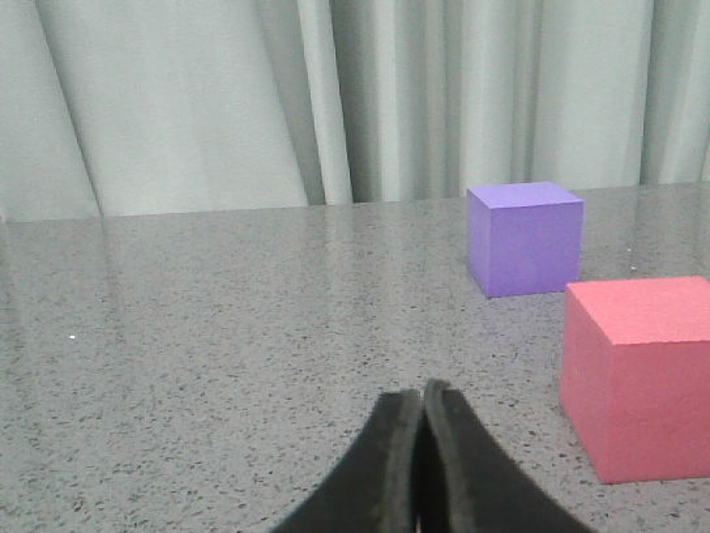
(1) How wide does the hand have to open to take the purple cube located at 526,225?
Solution: 7.5 centimetres
(2) In this image, which is closer: the purple cube located at 526,225 or the pink-red cube located at 671,365?
Solution: the pink-red cube
